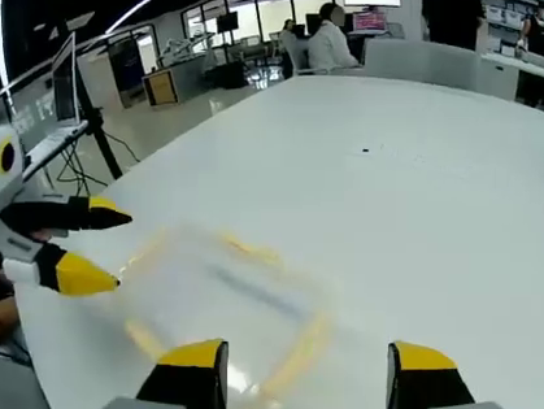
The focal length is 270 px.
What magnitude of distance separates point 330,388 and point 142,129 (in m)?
3.876

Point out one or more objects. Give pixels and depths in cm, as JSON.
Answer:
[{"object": "container", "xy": [214, 292], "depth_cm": 27.1}]

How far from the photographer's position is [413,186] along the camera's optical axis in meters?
0.337

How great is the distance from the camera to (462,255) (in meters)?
0.233

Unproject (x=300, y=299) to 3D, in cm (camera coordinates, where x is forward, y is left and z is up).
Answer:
(24.5, -2.6, -8.9)

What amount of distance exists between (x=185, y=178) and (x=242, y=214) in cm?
18.3

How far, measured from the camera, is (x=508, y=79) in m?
1.510

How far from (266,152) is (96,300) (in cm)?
37.3

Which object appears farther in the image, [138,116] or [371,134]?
[138,116]

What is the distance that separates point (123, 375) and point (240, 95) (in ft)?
12.250

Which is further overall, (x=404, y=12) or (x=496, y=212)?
(x=404, y=12)

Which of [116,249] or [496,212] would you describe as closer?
[496,212]

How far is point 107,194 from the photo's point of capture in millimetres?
527

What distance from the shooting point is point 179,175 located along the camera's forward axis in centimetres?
49.8

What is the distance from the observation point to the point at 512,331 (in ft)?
0.497

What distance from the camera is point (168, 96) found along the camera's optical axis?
13.368ft

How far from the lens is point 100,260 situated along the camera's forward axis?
1.149 feet

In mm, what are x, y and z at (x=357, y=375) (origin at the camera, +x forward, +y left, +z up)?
(175, -63, -134)
